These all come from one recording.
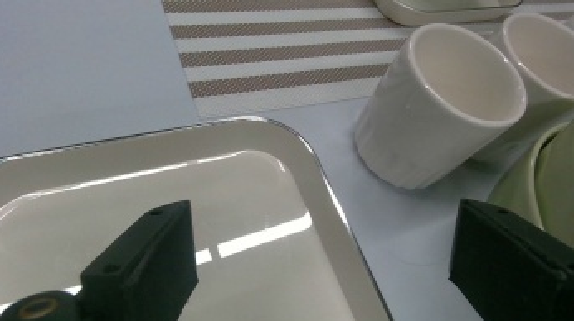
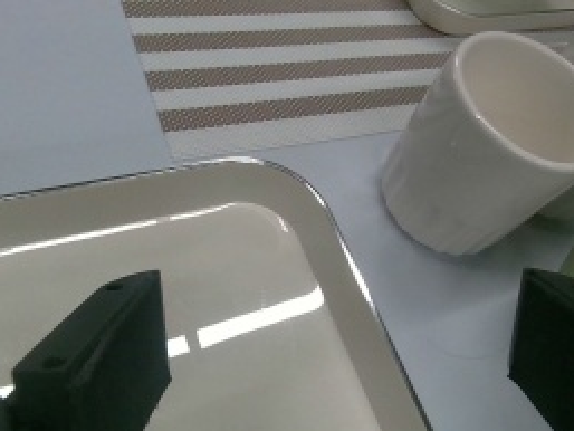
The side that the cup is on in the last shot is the right.
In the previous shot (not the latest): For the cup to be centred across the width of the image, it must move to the left.
